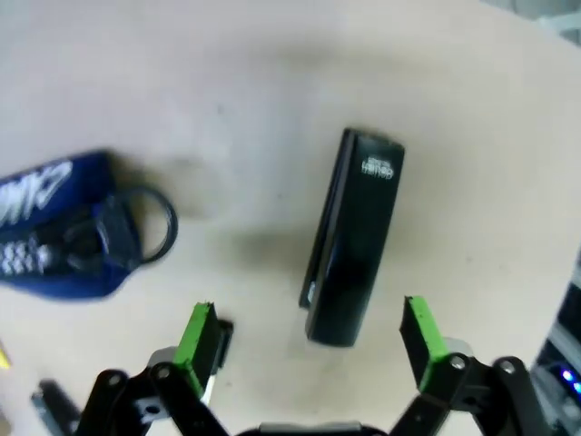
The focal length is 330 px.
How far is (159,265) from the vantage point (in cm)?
21.6

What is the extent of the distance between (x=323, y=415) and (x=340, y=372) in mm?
58

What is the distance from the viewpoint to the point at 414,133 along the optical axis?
0.619ft

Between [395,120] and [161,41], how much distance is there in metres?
0.151

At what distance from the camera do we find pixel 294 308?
0.227 m

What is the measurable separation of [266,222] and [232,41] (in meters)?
0.113

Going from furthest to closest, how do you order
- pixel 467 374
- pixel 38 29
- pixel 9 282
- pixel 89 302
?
pixel 89 302 > pixel 38 29 > pixel 9 282 > pixel 467 374

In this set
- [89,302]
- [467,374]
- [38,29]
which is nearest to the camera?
[467,374]

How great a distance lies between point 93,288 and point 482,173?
246 mm

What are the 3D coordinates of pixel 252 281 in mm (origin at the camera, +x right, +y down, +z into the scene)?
(-26, 38, 220)

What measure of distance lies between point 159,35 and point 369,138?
140 millimetres

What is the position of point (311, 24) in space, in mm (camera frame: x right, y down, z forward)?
(12, -116, 168)

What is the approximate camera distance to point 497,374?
0.256 ft

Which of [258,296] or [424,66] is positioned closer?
[424,66]

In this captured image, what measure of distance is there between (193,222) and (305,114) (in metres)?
0.097

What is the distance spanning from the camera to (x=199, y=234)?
0.209 meters

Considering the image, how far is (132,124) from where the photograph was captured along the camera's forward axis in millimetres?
186

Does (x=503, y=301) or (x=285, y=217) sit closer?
(x=285, y=217)

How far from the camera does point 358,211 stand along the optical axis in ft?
0.529

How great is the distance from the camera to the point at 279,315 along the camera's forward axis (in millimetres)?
228

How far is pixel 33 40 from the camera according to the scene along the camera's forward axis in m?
0.161

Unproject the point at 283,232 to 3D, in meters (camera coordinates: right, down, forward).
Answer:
(-0.005, 0.005, 0.209)

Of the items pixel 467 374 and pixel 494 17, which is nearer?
pixel 467 374
